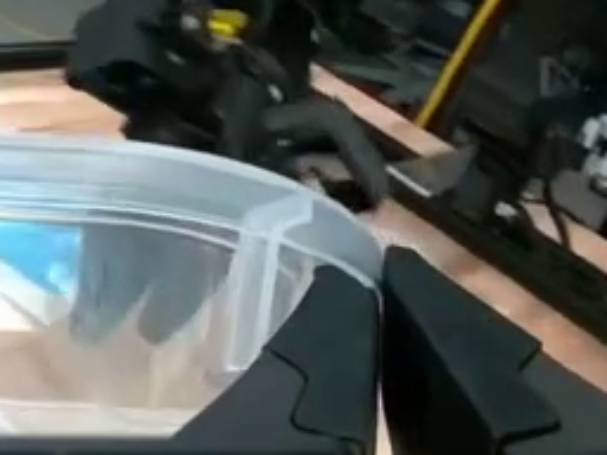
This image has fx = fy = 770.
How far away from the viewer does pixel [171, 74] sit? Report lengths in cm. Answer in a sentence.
Pixel [171, 74] has a depth from the camera of 32.4 cm.
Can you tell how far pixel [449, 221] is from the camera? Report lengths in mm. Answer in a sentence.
The distance between the lens and pixel [449, 221] is 676 mm.
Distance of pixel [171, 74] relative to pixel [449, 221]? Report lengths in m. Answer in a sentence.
The straight-line distance between pixel [449, 221] and pixel [171, 74] is 0.401 m.
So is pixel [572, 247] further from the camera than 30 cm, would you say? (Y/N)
Y
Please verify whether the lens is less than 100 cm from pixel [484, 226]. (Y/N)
Y
